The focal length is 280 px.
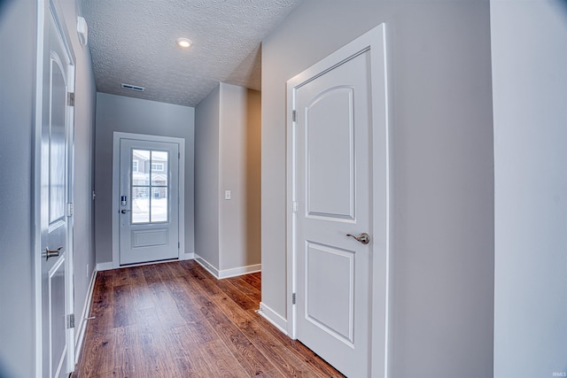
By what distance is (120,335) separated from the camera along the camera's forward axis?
2322 mm

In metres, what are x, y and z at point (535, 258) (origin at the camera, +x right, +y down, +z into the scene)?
(0.83, 0.23, 0.92)

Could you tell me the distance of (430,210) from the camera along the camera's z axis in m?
1.32

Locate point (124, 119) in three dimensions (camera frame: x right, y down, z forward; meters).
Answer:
(-2.50, -1.09, 4.37)

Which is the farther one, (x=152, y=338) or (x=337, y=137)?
(x=152, y=338)

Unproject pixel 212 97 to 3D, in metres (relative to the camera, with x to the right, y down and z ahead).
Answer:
(-1.06, -1.36, 4.14)

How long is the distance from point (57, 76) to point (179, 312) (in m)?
2.22

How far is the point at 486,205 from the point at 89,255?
3.83 m

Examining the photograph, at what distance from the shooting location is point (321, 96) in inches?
78.5

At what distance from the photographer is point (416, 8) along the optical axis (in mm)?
1361

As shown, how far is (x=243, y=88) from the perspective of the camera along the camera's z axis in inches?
158

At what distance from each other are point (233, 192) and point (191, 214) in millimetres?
1334

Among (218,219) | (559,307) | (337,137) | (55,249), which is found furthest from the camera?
(218,219)

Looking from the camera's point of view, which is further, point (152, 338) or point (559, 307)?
point (152, 338)

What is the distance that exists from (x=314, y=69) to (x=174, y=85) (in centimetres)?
261

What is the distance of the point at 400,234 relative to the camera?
1.45 m

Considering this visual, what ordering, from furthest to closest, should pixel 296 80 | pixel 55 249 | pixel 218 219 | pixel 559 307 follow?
1. pixel 218 219
2. pixel 296 80
3. pixel 55 249
4. pixel 559 307

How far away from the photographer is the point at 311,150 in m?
2.09

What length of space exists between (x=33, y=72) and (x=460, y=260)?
5.87 ft

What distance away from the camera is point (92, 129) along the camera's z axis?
11.7 ft

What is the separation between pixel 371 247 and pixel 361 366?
73cm

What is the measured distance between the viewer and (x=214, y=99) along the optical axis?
13.2 feet

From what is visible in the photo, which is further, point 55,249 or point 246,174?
point 246,174
